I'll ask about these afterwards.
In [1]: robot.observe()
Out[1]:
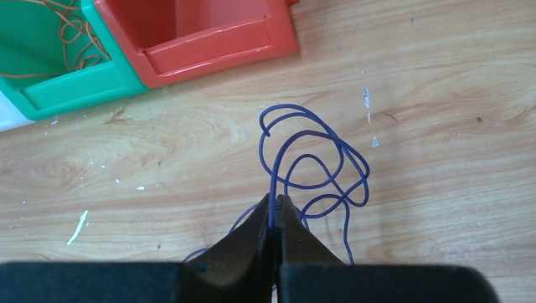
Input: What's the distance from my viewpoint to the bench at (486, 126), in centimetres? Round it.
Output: 21cm.
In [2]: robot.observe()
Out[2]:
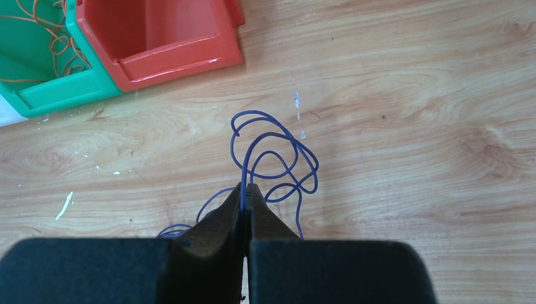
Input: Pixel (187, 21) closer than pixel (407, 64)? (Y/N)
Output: N.
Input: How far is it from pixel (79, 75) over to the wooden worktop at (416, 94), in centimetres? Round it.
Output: 29cm.
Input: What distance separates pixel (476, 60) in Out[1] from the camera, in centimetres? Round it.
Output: 22cm.
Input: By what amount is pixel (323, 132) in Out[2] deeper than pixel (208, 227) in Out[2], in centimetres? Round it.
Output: 15cm.
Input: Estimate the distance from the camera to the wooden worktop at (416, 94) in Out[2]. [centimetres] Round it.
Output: 23cm.
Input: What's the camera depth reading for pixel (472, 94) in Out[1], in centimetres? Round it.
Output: 22cm.
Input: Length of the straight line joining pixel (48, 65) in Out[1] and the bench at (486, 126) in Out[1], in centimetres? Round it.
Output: 35cm.
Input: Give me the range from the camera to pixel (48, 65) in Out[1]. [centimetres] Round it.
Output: 33cm.
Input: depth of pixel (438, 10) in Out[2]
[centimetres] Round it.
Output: 23cm.
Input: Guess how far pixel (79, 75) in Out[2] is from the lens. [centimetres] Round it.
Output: 26cm.
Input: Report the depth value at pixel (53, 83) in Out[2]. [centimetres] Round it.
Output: 27cm.
